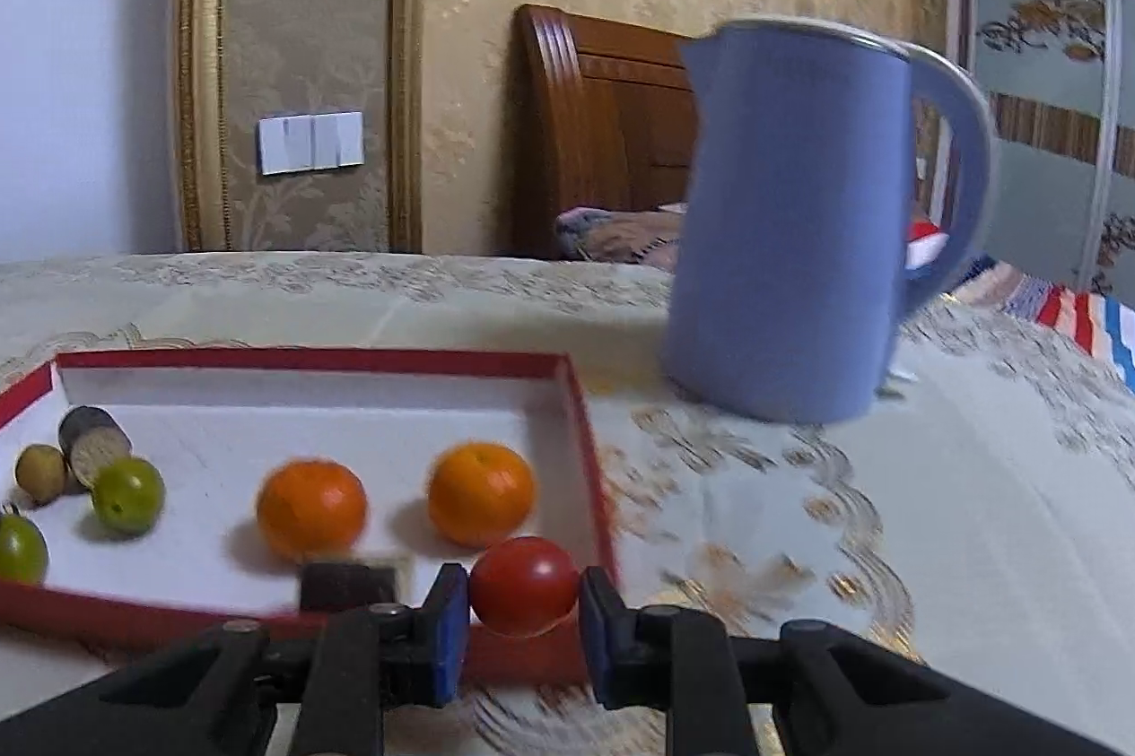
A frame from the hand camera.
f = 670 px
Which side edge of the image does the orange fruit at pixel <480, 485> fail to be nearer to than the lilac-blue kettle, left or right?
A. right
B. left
A
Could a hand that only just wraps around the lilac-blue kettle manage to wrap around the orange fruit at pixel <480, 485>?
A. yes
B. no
A
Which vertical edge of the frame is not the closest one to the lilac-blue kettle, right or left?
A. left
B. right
A
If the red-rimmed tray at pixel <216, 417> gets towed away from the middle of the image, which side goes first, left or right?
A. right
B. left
B
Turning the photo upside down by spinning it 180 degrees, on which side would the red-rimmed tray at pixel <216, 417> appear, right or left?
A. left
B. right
B
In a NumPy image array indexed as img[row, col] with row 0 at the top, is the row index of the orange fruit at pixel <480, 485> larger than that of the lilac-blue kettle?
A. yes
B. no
A
